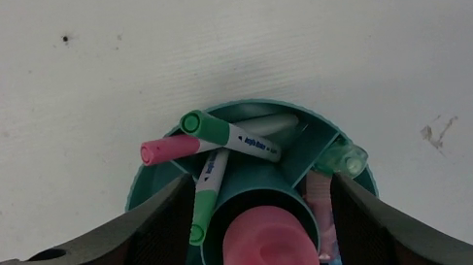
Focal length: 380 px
**Question:** If the picture were mirrored top-to-bottom, would the pink highlighter at <169, 149> then sit nearer the bottom edge than the pink-capped bottle at <270, 263>?
**Answer:** yes

**Question:** With x increasing toward the image's left edge, which of the pink highlighter at <169, 149> or the pink-capped bottle at <270, 263> has the smaller x?
**Answer:** the pink-capped bottle

